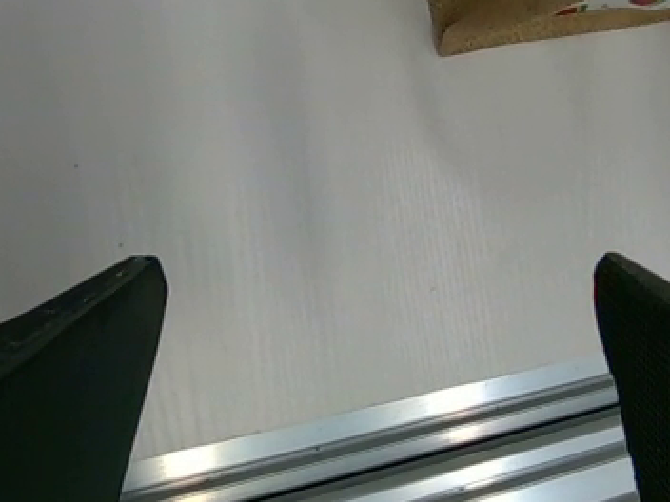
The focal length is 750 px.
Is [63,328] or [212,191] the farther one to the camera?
[212,191]

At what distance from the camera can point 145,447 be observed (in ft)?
1.139

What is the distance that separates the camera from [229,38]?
0.340 m

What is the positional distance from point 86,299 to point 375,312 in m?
0.257

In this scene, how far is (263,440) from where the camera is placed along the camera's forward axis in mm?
361

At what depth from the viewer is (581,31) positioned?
384mm

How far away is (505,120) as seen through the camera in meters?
0.381

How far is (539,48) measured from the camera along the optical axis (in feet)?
1.255

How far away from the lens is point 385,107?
1.190 ft

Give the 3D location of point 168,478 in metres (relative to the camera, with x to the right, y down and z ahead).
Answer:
(-0.075, 0.102, 0.352)

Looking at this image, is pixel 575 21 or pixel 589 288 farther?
pixel 589 288

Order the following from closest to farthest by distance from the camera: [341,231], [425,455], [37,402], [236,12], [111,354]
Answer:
[37,402], [111,354], [236,12], [341,231], [425,455]

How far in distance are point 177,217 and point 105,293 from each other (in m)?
0.220

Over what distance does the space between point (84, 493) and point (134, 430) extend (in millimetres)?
21

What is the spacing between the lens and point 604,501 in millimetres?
414

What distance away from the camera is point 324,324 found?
364mm

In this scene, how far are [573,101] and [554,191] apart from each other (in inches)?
1.96

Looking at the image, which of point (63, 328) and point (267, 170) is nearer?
point (63, 328)

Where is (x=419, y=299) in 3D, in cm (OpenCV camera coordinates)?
(4.3, 2.4, 37.6)

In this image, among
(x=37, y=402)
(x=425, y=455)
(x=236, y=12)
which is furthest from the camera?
(x=425, y=455)

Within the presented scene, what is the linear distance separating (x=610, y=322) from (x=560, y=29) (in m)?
0.279

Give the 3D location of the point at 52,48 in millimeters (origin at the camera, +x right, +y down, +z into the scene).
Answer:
(-123, -88, 321)

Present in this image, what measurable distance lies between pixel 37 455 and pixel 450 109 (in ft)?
0.997
